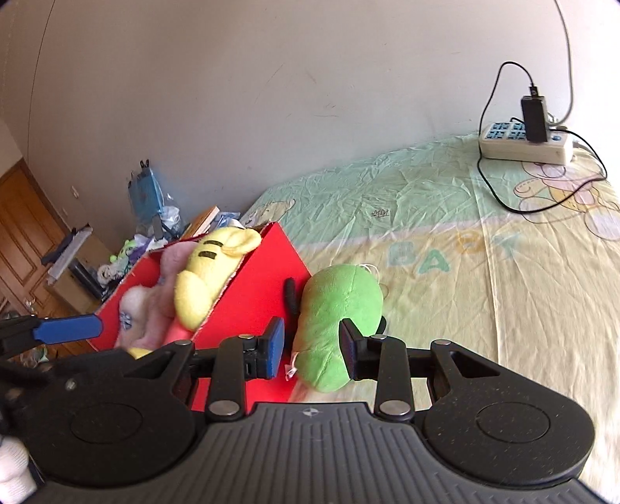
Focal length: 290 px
Depth of the red box at pixel 268,287 from the viewer? I need it in mm. Roughly is fine. Just the number.
Answer:
259
Please compare the bed sheet at pixel 487,280 and point 456,234 and say which is nearer to the camera.
Answer:
bed sheet at pixel 487,280
Please compute the straight-line distance between the green plush at pixel 337,311 and the red box at pixel 268,287. I need it in mm. Roughly is fine. Just the number.
Answer:
65
